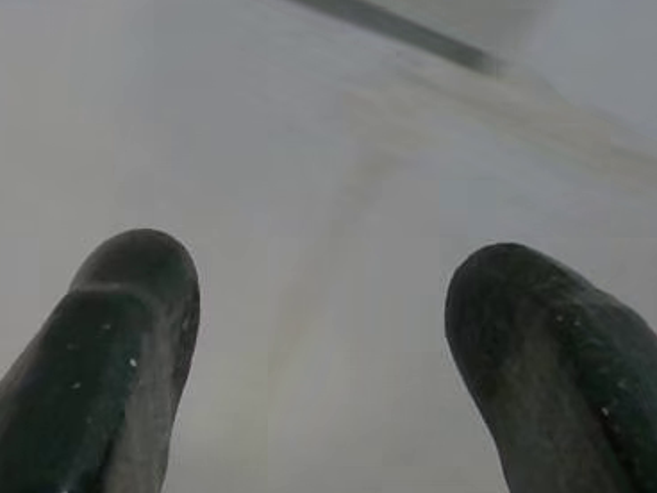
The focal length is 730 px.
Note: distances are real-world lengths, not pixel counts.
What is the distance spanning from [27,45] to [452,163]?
20.5 centimetres

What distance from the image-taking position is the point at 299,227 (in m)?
0.371

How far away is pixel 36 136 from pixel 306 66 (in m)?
0.129

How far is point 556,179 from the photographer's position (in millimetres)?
374

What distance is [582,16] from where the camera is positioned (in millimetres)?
325

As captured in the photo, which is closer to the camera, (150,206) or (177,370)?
(177,370)

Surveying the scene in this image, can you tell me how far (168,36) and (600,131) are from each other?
0.694 feet

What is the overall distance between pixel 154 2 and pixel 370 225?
153mm

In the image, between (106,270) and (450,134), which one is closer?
(106,270)

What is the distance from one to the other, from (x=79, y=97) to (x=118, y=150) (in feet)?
0.102

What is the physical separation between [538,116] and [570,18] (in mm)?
48

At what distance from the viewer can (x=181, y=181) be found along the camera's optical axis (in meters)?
0.348

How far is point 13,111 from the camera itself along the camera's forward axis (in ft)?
1.048

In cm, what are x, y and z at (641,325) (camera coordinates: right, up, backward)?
(3.2, -0.8, -7.7)

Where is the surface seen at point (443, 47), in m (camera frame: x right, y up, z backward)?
(0.051, 0.088, -0.324)

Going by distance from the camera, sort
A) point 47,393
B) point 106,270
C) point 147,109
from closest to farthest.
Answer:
point 47,393 → point 106,270 → point 147,109

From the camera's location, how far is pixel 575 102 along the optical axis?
0.350 metres

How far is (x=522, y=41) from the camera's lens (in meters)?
0.327

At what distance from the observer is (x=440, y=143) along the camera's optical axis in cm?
35.4

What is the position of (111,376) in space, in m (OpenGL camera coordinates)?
(-0.019, -0.012, -0.064)

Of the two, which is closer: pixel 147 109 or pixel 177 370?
pixel 177 370

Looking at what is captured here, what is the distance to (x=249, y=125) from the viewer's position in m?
0.336

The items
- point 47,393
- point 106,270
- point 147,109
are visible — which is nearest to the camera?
point 47,393
